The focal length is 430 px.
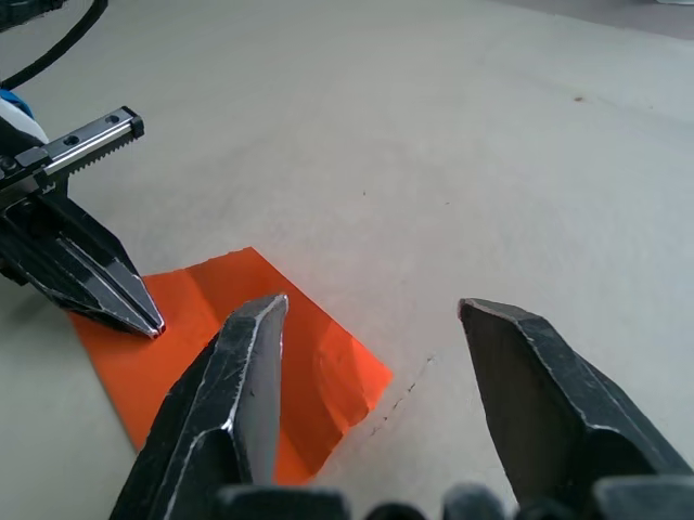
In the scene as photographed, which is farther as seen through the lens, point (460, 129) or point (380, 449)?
point (460, 129)

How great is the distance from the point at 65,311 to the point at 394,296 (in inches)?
5.33

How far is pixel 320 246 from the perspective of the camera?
168 millimetres

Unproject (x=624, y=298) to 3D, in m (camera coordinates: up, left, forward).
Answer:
(-0.013, -0.084, 0.127)

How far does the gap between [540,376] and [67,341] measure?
6.73 inches

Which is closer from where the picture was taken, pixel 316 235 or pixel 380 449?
pixel 380 449

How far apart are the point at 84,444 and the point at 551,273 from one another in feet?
0.534

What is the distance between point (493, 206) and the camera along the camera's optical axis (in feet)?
0.528

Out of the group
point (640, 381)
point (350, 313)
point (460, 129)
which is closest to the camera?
point (640, 381)

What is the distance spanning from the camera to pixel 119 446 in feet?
0.440

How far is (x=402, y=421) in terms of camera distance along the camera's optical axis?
12.0cm

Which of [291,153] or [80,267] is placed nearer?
[80,267]

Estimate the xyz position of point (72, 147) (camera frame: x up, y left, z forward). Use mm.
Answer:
(41, 105, 159)

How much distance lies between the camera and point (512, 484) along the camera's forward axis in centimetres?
7.6

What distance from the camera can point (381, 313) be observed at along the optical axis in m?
0.143

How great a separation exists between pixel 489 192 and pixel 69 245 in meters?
0.164

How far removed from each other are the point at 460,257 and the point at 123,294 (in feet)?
0.408

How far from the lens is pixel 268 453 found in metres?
0.073

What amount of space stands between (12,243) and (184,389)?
0.444ft

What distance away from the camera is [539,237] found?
0.148 metres

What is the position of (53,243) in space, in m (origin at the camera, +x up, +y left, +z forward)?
(0.005, 0.112, 0.159)

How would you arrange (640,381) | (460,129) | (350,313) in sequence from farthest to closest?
(460,129), (350,313), (640,381)

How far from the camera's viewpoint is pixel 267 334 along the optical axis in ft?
0.264
